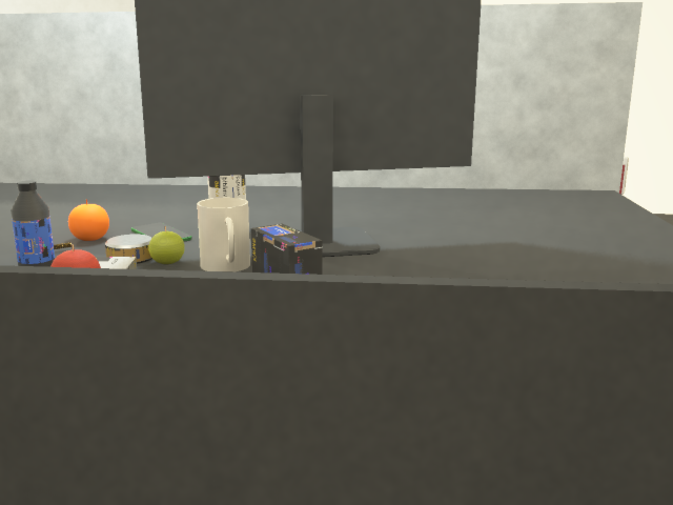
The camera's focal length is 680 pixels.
Q1. Let me check the distance from the box at (285, 250) to the mug at (224, 234). Report lengths in centimeters. Return JSON.
A1. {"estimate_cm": 15}

Q2. Let me check the distance from the monitor at (307, 93) to the can at (129, 247). Report lengths in centimeters. Return JSON.
A2. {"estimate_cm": 42}

Q3. Let me check the distance from the spot at pixel (9, 243) to the spot at pixel (294, 210). Report lengths in centimeters. Return JSON.
A3. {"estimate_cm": 61}

Q4. Let me check the distance from the spot at pixel (199, 18) to the spot at pixel (303, 189). Report lengths in centimeters. Return JSON.
A4. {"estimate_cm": 34}

Q5. Let me check the distance from the spot at pixel (251, 150) to the spot at pixel (127, 224). Report lengths in centimeters. Return JSON.
A5. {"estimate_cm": 39}

Q6. Estimate the extra distance from the camera to the spot at pixel (9, 243) compared with the box at (285, 250). Report lengths in centimeters. Return JSON.
A6. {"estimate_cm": 28}

Q7. What's the camera's distance to the spot at pixel (294, 210) in centimeters? Return JSON.
A7. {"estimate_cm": 157}

